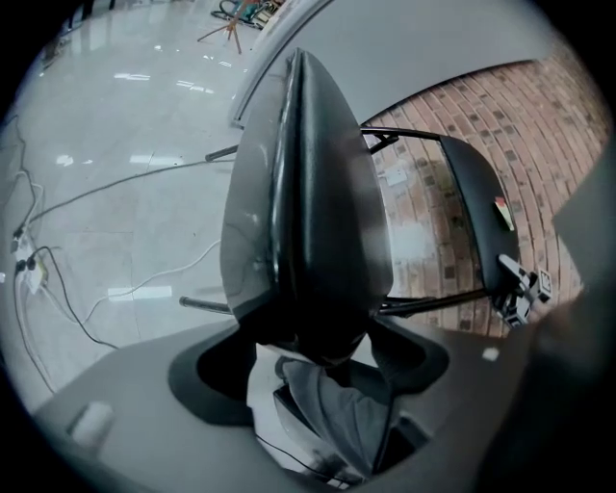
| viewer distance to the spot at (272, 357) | 38.9cm. |
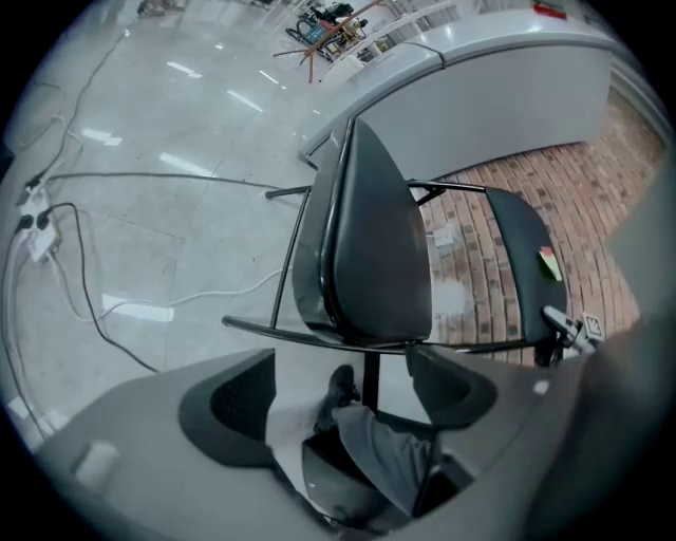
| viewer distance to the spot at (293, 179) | 53.5cm. |
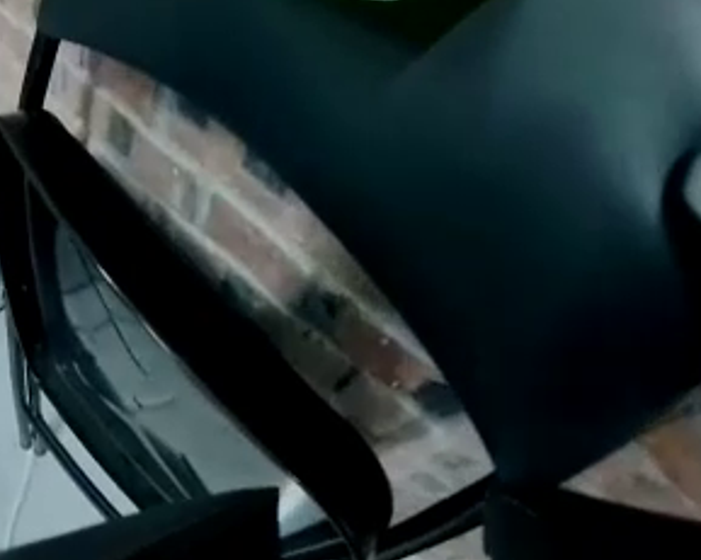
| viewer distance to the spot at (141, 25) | 17.7cm. |
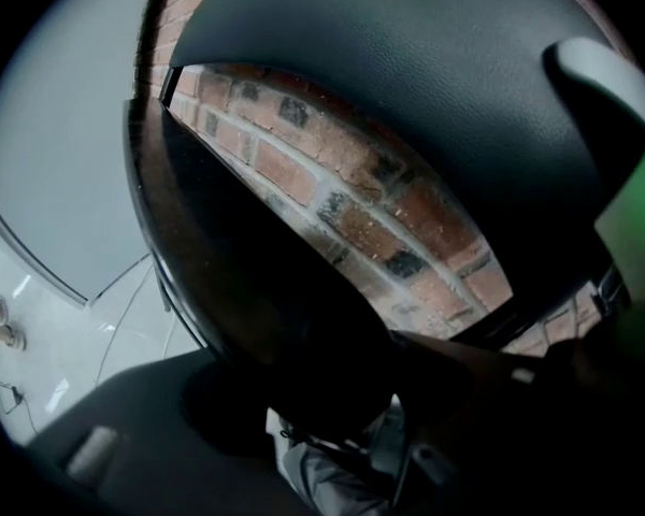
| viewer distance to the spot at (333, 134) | 12.4cm. |
